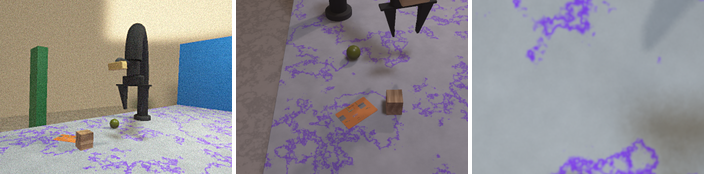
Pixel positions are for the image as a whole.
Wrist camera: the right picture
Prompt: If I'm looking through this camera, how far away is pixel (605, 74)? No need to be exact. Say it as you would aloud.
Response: two hundred twenty-four millimetres

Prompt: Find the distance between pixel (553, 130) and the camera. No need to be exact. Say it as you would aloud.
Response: two hundred thirty millimetres

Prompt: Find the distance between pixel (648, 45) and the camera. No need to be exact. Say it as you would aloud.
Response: two hundred nineteen millimetres

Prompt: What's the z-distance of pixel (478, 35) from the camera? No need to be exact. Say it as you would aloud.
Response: two hundred twenty-eight millimetres

